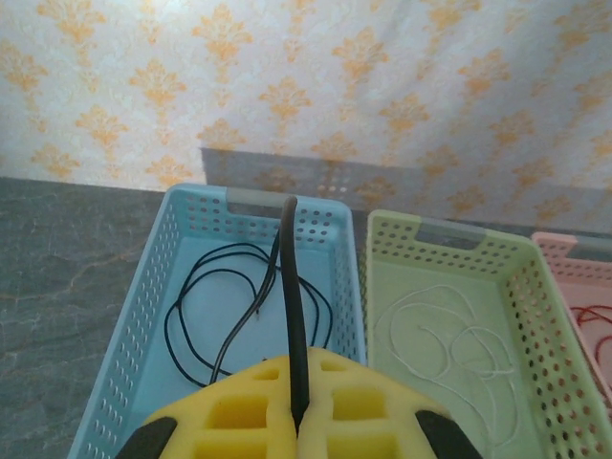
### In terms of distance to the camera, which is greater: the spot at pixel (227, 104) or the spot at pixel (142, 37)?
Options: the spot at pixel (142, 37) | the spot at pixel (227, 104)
the spot at pixel (227, 104)

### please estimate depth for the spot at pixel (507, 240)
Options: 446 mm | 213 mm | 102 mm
446 mm

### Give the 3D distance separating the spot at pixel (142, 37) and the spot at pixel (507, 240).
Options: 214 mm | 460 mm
460 mm

